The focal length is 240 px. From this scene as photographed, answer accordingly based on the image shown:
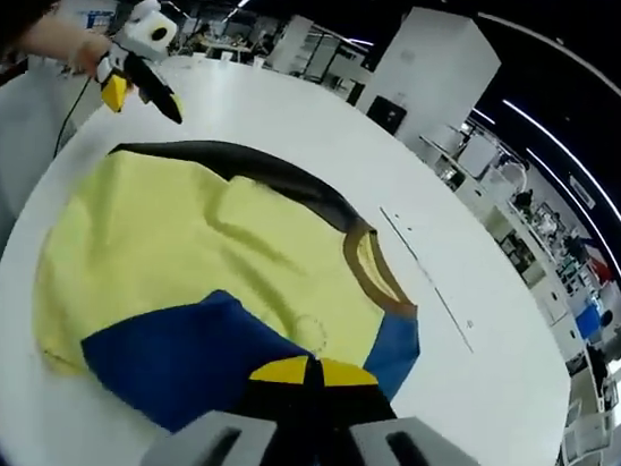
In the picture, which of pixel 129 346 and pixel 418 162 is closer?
pixel 129 346

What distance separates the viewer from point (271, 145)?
42.2cm

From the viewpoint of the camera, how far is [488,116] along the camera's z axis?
377.3 cm

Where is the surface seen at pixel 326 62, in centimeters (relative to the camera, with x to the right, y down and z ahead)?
(40.0, -418.2, 477.8)

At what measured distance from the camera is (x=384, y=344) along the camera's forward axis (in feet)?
0.663

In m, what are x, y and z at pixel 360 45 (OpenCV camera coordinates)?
(1.159, -4.368, 4.212)

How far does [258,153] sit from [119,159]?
16.4cm

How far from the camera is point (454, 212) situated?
2.111 feet

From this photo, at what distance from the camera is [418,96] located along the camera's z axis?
2233 millimetres

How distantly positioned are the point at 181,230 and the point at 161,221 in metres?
0.023

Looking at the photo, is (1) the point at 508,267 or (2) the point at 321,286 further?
(1) the point at 508,267

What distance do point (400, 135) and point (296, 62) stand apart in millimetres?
4000

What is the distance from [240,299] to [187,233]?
85 millimetres

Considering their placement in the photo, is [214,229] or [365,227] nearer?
[214,229]

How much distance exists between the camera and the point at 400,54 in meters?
2.271

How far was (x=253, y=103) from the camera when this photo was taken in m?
0.594

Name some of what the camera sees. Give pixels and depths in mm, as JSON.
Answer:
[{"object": "brown collar", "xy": [371, 273], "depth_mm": 265}, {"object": "garment", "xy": [195, 262], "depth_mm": 189}, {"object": "white tabletop", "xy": [467, 228], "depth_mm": 608}, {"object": "blue sleeve", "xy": [178, 358], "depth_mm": 121}]

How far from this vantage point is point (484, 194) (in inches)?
66.31
